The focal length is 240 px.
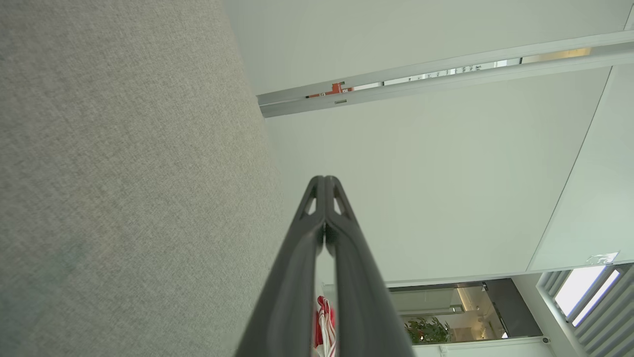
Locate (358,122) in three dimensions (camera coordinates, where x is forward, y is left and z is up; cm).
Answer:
(75.0, -13.2, 14.8)

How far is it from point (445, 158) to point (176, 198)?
80.7cm

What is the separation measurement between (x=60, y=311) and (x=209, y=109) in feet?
0.63

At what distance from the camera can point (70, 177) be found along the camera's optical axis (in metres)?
0.12

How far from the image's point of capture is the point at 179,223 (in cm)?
19.3

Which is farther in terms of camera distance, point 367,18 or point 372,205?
point 372,205

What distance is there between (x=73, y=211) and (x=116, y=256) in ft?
0.12

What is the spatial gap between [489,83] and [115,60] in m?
0.81

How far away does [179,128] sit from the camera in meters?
0.20

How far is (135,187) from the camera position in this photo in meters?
0.16

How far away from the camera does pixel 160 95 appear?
0.19 meters

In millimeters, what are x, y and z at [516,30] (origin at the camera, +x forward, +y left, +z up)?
(578, -501, 348)

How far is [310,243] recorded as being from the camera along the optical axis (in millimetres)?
70

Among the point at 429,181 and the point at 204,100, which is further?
the point at 429,181

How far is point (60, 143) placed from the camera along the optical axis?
121 millimetres

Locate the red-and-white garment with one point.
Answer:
(324,327)

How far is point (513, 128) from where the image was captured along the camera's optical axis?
0.71 metres
